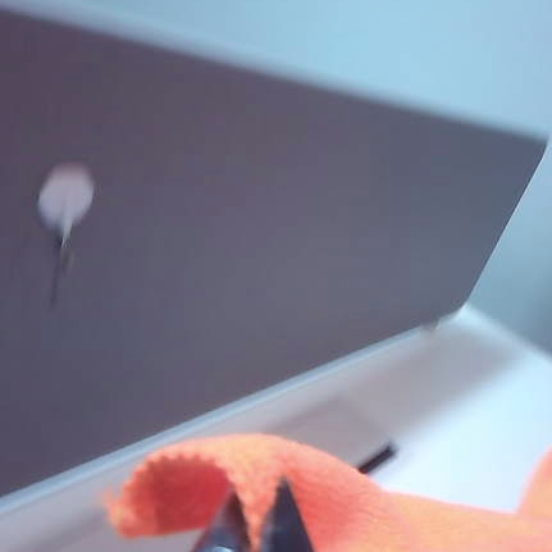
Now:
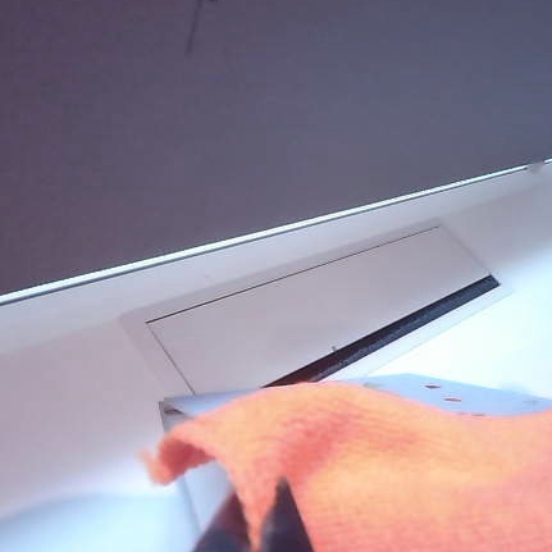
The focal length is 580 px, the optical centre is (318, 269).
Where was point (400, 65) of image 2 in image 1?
[256, 280]
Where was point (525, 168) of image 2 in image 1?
[419, 329]
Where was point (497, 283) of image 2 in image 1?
[398, 448]
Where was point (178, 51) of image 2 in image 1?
[38, 312]
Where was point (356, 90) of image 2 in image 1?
[220, 305]
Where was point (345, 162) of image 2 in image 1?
[227, 363]
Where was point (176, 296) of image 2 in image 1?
[66, 522]
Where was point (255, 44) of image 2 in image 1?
[111, 292]
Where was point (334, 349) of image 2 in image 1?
hidden
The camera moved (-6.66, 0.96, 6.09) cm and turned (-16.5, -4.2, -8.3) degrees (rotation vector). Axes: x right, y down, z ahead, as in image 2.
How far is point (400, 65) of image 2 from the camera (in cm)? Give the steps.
Same point in image 1: (256, 280)
Lens distortion: small
Without the rotation = (256, 280) rotated by (16.5, 4.2, 8.3) degrees = (309, 104)
Parallax in x = 309 - 400 = -91 px
Pixels from centre = 309 - 318 = -9 px
Depth = (focal length · move right - pixels from centre · move ahead) / parallax = (580 · (-6.66) - (-9) · 6.09) / (-91) = (-3862.8 - (-54.81)) / (-91) = -3807.99 / (-91) = 41.8 cm
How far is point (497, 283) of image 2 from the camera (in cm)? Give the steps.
Same point in image 1: (398, 448)
Lens distortion: small
Without the rotation = (398, 448) rotated by (16.5, 4.2, 8.3) degrees = (423, 289)
Parallax in x = 423 - 497 = -74 px
Pixels from centre = 423 - 318 = 105 px
Depth = (focal length · move right - pixels from centre · move ahead) / parallax = (580 · (-6.66) - 105 · 6.09) / (-74) = (-3862.8 - 639.45) / (-74) = -4502.25 / (-74) = 60.8 cm
